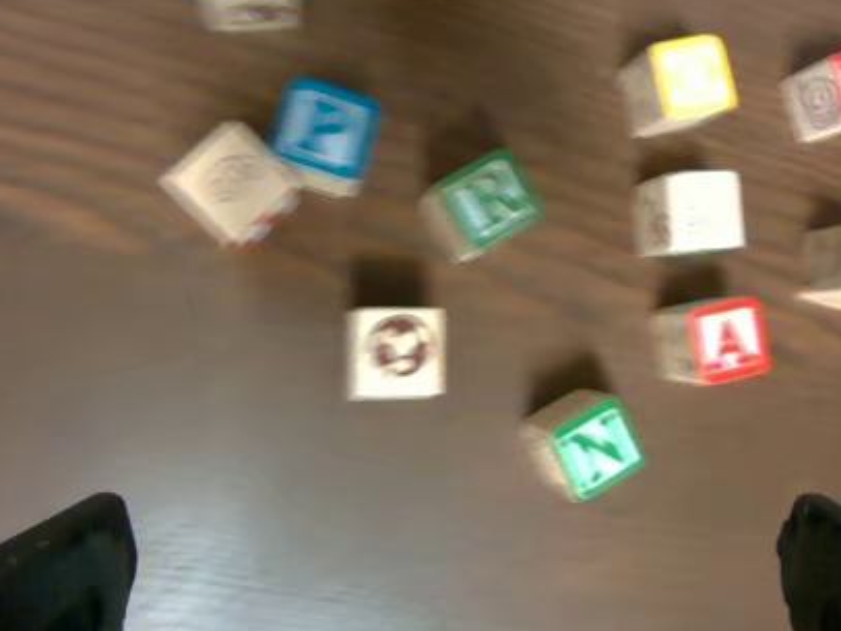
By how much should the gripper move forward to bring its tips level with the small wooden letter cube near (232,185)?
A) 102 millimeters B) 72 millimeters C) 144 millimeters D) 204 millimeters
C
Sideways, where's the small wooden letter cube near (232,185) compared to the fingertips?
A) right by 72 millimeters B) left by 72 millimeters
B
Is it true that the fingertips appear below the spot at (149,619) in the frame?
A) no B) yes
A
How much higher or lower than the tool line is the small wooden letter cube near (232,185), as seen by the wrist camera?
Up by 8 millimeters
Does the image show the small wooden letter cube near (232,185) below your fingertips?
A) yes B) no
B
